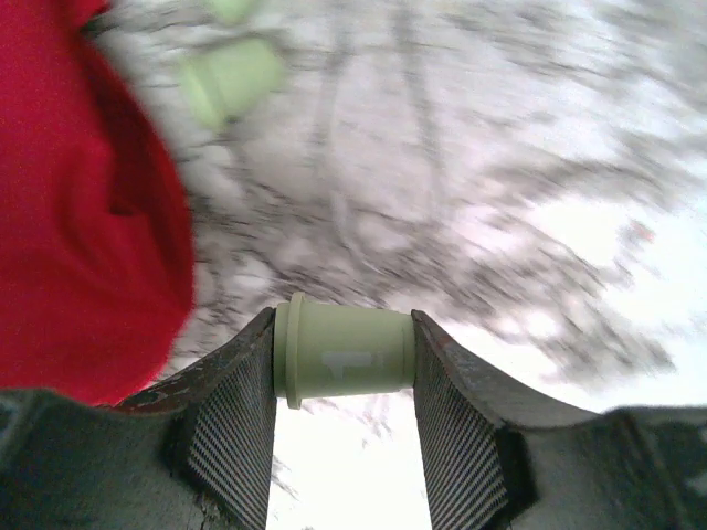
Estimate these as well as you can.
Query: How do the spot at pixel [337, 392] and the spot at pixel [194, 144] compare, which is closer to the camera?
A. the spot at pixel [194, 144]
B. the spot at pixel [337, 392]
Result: B
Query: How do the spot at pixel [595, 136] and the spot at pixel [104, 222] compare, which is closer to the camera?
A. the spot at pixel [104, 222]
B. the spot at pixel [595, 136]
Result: A
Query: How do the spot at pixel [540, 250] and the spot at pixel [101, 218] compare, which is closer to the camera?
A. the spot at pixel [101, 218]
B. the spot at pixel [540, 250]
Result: A
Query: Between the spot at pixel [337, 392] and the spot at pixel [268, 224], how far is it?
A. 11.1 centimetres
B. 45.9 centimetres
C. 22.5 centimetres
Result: A
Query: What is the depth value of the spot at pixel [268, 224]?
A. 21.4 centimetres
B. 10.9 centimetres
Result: A
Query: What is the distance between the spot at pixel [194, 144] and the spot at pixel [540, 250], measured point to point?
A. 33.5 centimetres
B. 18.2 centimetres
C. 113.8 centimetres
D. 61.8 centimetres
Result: B
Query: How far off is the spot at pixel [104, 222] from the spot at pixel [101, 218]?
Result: 0.2 centimetres
